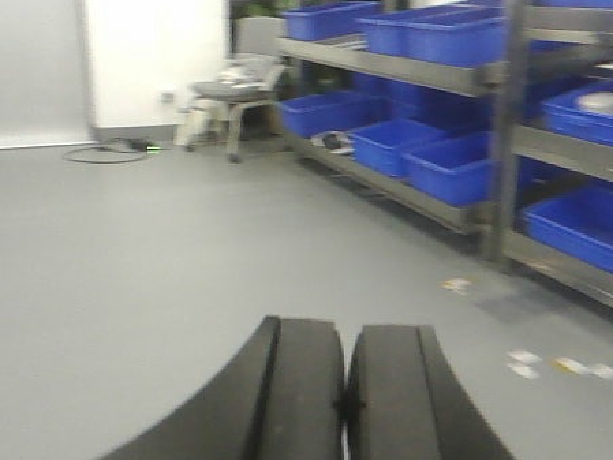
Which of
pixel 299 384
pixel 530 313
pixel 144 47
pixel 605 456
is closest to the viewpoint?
pixel 299 384

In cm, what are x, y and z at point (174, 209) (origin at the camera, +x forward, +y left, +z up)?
(314.6, 61.2, 9.6)

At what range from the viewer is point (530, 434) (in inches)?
64.28

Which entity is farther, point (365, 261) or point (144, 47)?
point (144, 47)

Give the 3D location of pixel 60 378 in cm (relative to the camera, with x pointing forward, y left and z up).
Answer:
(193.5, 68.3, -41.4)

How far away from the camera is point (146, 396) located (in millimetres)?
1841

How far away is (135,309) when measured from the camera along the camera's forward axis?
2.283 metres

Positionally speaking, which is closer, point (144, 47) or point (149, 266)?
point (149, 266)

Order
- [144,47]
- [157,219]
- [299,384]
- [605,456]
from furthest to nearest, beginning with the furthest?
[144,47]
[157,219]
[605,456]
[299,384]

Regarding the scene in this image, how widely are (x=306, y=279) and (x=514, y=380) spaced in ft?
2.745

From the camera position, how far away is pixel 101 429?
1.712m

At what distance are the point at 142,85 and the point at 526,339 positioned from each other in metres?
2.839

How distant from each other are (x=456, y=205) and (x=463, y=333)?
463mm

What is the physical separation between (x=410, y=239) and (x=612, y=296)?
0.836 meters

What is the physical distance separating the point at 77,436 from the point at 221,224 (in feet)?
4.521

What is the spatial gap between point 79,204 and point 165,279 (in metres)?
0.980

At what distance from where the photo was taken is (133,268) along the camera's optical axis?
257.6 cm

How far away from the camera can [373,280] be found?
91.42 inches

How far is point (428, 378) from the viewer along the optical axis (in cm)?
9.6

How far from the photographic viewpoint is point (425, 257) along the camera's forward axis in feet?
8.039

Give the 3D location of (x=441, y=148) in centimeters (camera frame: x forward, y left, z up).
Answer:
(241.2, -48.9, 29.7)

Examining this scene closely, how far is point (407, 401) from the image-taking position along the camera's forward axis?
90 mm
